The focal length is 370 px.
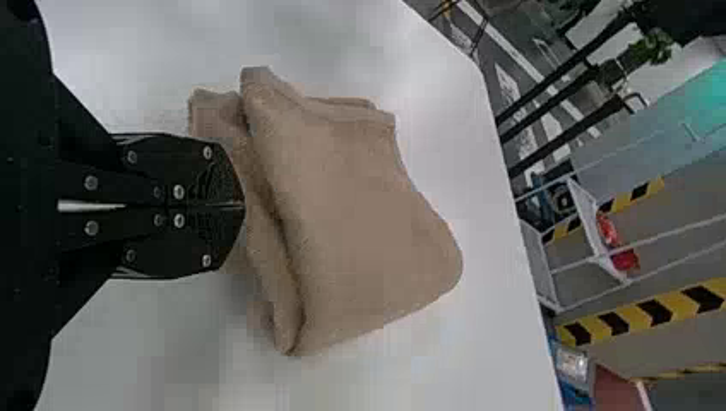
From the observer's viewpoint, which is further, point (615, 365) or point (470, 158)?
point (615, 365)

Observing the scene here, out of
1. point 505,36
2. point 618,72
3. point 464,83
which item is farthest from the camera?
point 618,72

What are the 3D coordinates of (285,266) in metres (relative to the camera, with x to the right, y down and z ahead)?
(-0.054, 0.041, 0.243)

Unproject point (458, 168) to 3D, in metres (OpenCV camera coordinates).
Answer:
(0.122, -0.048, 0.506)

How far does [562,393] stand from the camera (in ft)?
5.760

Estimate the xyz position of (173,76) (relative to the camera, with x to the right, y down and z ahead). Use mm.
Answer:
(-154, -101, 291)

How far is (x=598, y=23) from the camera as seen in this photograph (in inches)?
298.15

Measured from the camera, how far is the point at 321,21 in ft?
1.588

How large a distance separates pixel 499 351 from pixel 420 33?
0.573m

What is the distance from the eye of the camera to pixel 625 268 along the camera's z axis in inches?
68.52

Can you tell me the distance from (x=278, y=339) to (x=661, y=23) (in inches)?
80.66

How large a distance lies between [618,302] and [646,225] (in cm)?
43.2

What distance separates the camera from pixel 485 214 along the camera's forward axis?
485 mm

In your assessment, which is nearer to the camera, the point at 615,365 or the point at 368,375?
the point at 368,375

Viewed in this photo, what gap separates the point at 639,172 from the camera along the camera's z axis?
205.0 centimetres

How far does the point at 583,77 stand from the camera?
2.057m

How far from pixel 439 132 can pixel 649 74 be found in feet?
30.810

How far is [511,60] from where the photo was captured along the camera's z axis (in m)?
4.651

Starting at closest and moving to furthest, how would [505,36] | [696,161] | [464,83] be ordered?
1. [464,83]
2. [696,161]
3. [505,36]

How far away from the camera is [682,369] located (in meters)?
2.043

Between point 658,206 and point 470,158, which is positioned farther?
point 658,206

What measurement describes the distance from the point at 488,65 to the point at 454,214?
3917mm

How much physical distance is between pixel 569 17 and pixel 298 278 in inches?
365.26
